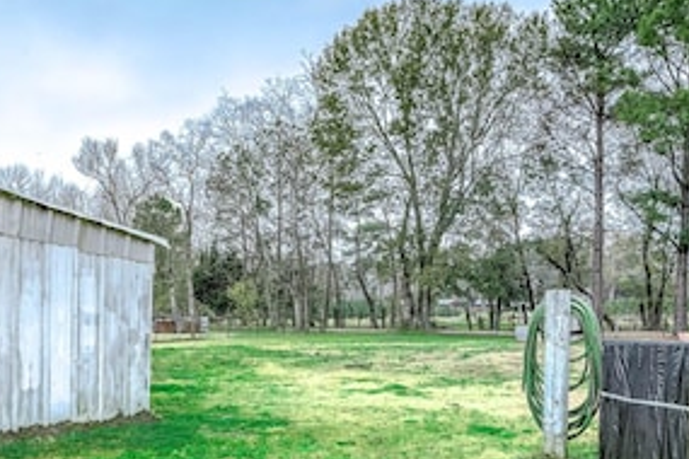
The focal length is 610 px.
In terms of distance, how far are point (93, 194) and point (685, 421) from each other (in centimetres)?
3442

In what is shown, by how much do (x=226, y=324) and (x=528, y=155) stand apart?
18.6 meters

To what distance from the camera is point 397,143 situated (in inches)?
1170

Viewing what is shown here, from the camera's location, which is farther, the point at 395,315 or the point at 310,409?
the point at 395,315

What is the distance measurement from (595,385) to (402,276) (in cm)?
2649

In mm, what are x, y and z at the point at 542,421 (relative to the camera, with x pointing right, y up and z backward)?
(1667, -1711, -5529)

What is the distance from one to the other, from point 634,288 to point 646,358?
33565mm

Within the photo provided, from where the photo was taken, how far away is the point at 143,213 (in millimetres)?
32881

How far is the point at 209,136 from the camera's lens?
32.5 meters

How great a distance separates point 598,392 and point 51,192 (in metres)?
38.2

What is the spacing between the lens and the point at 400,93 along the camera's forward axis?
93.8 ft

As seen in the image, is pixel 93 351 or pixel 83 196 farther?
pixel 83 196

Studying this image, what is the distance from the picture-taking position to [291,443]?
5.68 meters

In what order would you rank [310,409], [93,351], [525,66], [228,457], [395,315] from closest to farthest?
[228,457]
[93,351]
[310,409]
[525,66]
[395,315]

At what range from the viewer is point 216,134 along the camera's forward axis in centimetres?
3244

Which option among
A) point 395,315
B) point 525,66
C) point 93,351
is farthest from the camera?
point 395,315

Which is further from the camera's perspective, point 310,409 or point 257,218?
point 257,218

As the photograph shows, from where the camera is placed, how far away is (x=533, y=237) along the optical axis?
32350 mm

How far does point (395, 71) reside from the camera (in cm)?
2848

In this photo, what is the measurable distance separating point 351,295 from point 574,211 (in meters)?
20.9

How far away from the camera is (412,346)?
1997 cm

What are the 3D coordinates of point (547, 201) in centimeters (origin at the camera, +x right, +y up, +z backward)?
(901, 99, -3121)

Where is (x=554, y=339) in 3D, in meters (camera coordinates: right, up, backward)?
(1.66, -0.95, -5.35)
